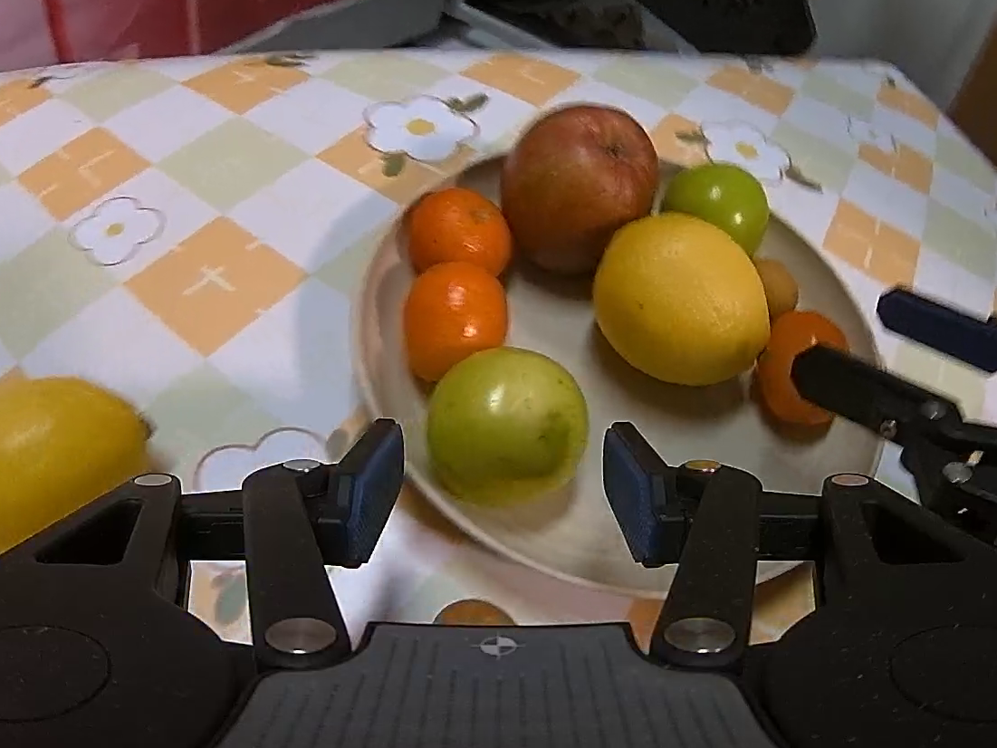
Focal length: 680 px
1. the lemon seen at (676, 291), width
6 cm
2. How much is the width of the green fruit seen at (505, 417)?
4 cm
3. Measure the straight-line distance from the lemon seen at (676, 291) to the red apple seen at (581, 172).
6 cm
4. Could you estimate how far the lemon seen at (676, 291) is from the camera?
21 cm
